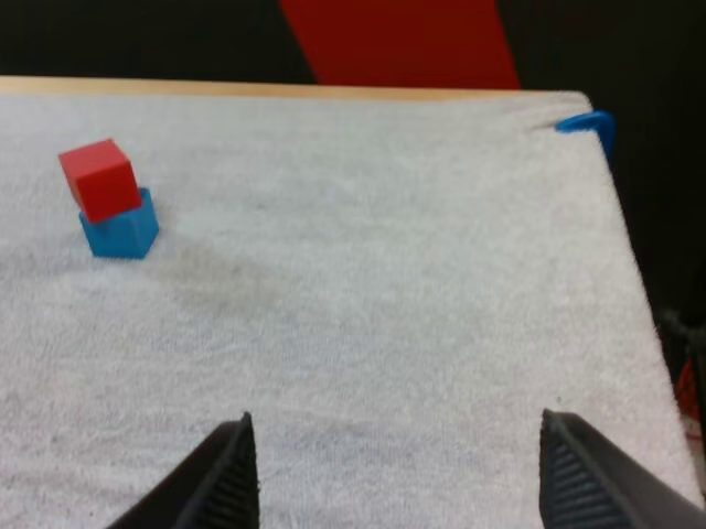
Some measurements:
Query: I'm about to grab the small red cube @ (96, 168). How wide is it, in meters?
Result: ~0.043 m
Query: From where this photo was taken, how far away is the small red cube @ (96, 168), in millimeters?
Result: ~472 mm
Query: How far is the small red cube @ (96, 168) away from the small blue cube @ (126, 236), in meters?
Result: ~0.057 m
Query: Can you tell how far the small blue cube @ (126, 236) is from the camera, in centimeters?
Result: ~50.3 cm
